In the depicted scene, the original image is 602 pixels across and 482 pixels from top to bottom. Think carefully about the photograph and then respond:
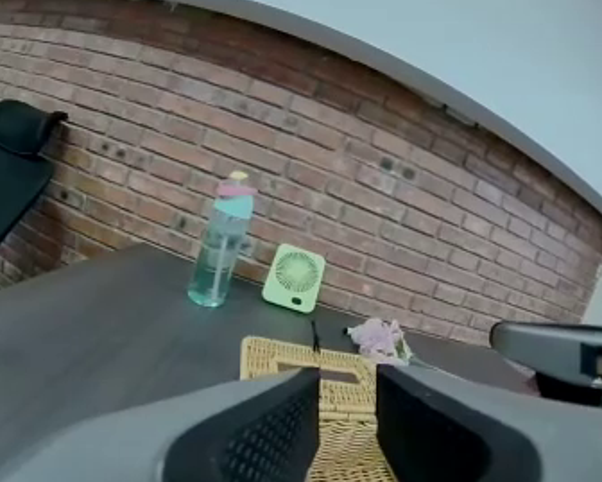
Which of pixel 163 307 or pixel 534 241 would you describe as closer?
pixel 163 307

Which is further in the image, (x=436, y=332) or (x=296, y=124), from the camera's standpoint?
(x=436, y=332)

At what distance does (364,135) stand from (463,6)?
48.1 cm

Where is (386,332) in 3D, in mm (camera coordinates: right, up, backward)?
(168, -188, -514)

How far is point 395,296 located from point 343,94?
2.026ft

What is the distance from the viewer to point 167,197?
0.75 m

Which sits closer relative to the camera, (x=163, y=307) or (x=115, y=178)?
(x=163, y=307)

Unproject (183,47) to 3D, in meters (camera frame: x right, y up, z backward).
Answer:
(-0.365, 0.556, -0.681)

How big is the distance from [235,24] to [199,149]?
386 mm

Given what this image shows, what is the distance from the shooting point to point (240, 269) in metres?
0.77

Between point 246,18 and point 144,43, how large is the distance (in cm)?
33.4

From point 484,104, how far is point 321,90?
0.45 m

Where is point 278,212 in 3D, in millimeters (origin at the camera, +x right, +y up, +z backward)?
(-62, 79, -747)

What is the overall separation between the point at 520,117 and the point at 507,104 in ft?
0.18

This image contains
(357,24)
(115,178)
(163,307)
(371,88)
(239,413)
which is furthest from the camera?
(115,178)

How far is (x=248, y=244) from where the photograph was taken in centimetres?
76.2

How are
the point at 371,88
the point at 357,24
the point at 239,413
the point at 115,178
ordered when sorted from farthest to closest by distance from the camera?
the point at 115,178 > the point at 371,88 > the point at 357,24 > the point at 239,413

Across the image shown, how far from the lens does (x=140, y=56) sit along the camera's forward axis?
0.69 m

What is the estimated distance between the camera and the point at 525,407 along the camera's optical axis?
2.15 inches

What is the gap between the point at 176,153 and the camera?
72.9cm

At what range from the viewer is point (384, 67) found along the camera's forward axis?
610mm

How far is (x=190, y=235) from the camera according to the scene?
761 mm

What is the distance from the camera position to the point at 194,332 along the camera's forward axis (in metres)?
0.45
